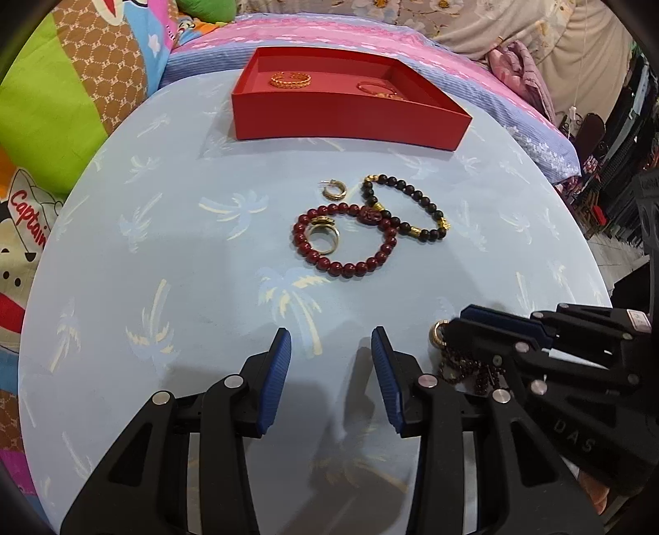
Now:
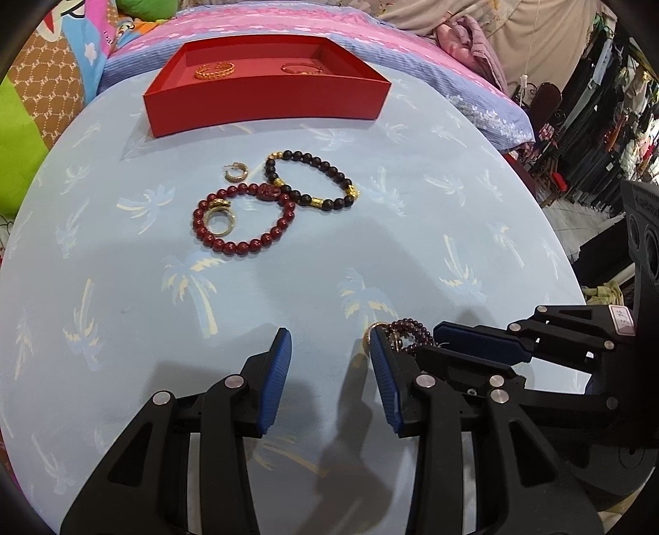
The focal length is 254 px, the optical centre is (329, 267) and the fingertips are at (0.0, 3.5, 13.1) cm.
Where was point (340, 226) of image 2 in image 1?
[434, 257]
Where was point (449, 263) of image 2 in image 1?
[520, 299]
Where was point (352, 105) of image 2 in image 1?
[433, 134]
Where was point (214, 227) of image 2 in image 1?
[316, 244]
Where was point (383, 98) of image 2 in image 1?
[463, 131]
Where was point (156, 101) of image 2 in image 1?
[243, 102]
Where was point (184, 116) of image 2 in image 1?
[272, 123]
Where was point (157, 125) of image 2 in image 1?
[242, 128]
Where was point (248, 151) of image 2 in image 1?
[342, 169]
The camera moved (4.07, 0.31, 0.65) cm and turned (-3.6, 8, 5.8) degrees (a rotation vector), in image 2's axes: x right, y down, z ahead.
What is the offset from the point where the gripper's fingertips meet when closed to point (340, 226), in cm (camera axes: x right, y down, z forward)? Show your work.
Match in image 1: (434, 257)
Lens distortion: too large to triangulate
Estimated depth ≈ 16.7 cm
Right of the camera = (x - centre x) × depth / focal length = (340 - 329) × 16.7 / 254 = 0.7 cm
Down from the camera = (y - centre y) × depth / focal length = (226 - 267) × 16.7 / 254 = -2.7 cm
From the fingertips = (right, down, depth) - fingertips = (0.7, -2.7, 16.7) - (0.0, 3.5, 13.1) = (0.7, -6.2, 3.6) cm
Would closing now pinch that exact spot? no
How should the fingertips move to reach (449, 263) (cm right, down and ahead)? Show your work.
Match in image 1: (520, 299)
Lens distortion: too large to triangulate
Estimated depth ≈ 17.3 cm
Right of the camera ≈ 8.9 cm
Down from the camera ≈ -0.3 cm
From the fingertips = (right, down, depth) - fingertips = (8.9, -0.3, 17.3) - (0.0, 3.5, 13.1) = (8.9, -3.8, 4.2) cm
Would closing now pinch that exact spot? no
